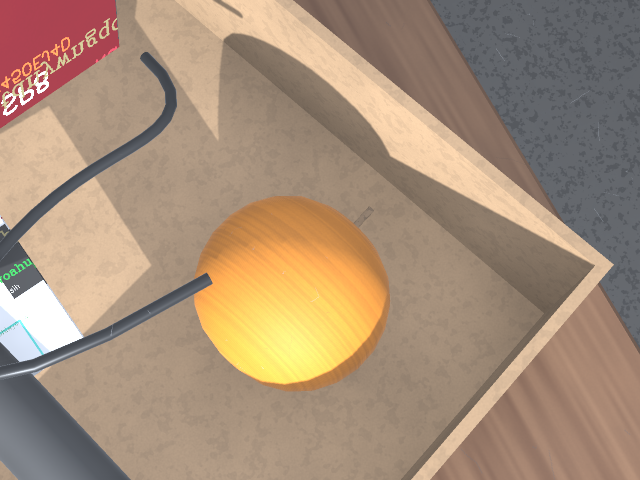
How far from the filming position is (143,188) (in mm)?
405

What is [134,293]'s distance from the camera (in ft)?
1.291

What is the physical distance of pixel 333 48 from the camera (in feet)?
1.129

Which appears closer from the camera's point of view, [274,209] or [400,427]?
[274,209]

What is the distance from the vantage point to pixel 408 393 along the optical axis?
0.384 m

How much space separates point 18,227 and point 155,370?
8.4 centimetres

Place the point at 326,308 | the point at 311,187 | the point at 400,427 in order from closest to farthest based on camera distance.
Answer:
the point at 326,308
the point at 400,427
the point at 311,187

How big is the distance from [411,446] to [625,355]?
0.090 metres

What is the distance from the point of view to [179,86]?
1.370ft

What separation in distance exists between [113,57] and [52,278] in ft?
0.312

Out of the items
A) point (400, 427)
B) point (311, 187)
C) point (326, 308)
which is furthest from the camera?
point (311, 187)

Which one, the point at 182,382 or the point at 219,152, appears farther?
the point at 219,152

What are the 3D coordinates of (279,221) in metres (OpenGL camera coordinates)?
(-0.013, 0.006, -0.335)

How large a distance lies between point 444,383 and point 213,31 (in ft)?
0.560

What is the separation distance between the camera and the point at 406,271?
0.397m

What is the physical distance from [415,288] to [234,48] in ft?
0.404

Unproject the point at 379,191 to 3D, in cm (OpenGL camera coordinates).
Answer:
(2.4, 1.9, -40.6)

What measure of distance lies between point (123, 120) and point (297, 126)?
0.230 ft

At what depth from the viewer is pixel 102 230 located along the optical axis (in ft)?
1.313

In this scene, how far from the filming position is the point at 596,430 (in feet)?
1.261

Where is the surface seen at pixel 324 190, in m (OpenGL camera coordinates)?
(0.002, 0.020, -0.406)

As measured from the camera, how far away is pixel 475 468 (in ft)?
1.247
